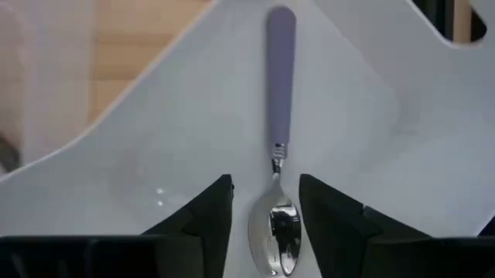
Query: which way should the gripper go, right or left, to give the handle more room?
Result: left
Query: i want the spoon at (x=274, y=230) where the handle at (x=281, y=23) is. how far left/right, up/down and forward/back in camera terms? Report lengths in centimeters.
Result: right: 0.5, then up: 13.2, then forward: 0.2
